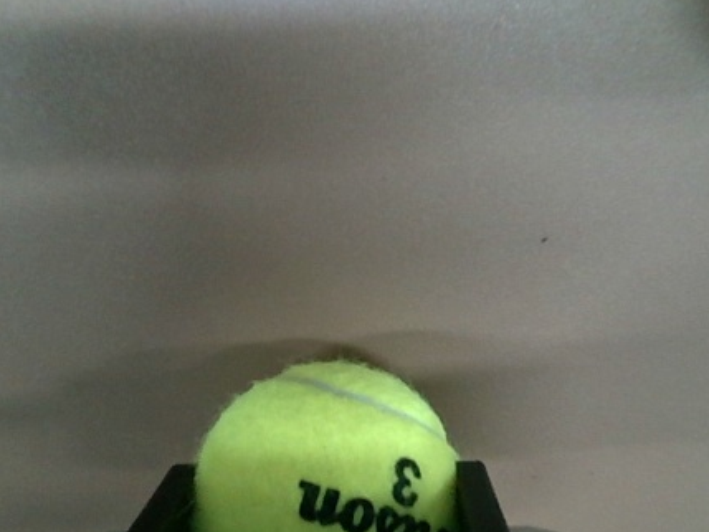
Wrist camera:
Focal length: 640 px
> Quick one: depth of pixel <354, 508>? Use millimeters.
127 millimeters
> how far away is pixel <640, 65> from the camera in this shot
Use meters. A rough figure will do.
0.14 meters
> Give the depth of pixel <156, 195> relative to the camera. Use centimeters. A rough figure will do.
15 centimeters
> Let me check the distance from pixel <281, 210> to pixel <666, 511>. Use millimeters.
149 millimeters
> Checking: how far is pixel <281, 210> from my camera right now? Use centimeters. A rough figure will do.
15 centimeters
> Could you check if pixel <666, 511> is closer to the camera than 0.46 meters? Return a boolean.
true
